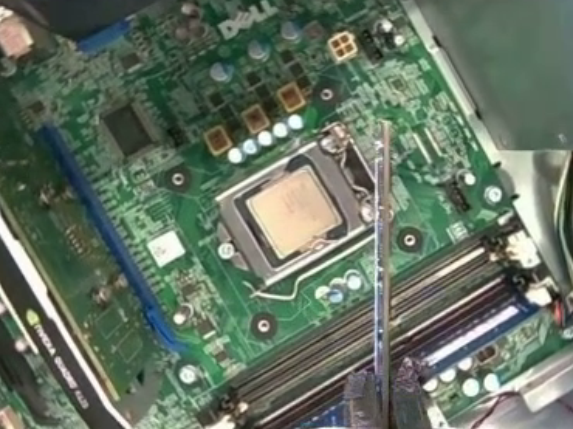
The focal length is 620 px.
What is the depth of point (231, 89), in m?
0.270
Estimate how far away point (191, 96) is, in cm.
26.9
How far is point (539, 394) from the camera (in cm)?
28.7
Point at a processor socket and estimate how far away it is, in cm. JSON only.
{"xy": [296, 216], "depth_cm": 26.7}
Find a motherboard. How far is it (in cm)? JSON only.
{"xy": [124, 212], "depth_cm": 26.8}
